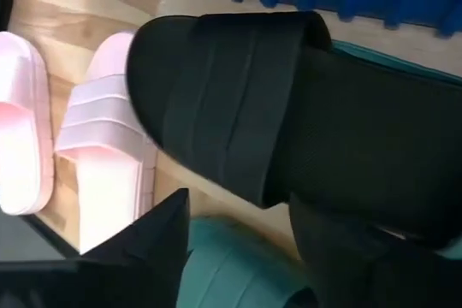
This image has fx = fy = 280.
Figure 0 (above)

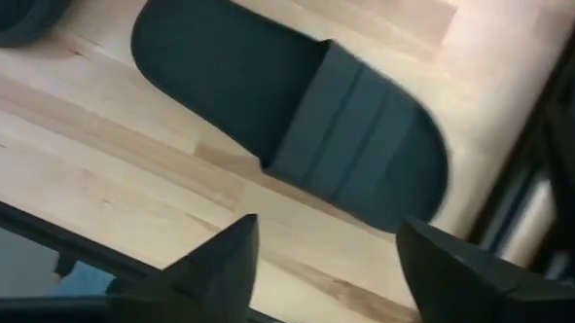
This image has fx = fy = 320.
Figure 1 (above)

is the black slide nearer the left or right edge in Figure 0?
Right.
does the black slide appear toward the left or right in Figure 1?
Left.
